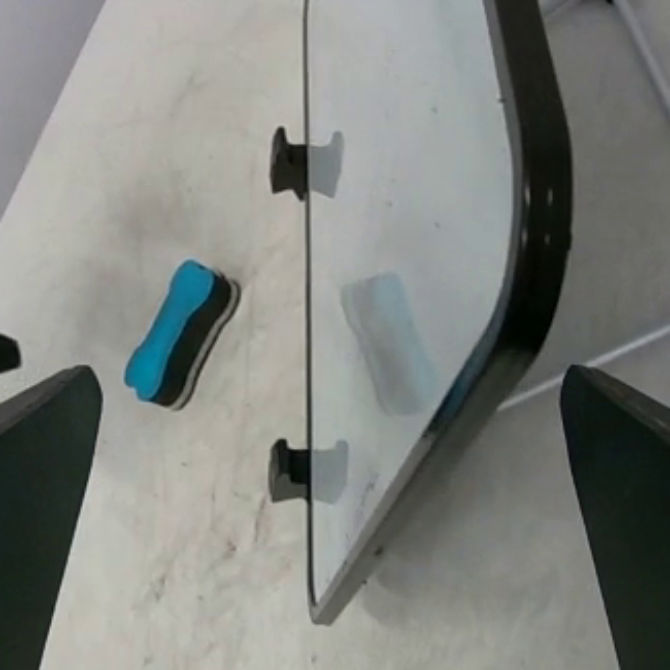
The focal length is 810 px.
Looking at the blue eraser @ (201, 302), how wide is it?
(A) 33 millimetres
(B) 16 millimetres
-> (A) 33 millimetres
Guess the length of the blue eraser @ (201, 302).
(A) 71 millimetres
(B) 117 millimetres
-> (A) 71 millimetres
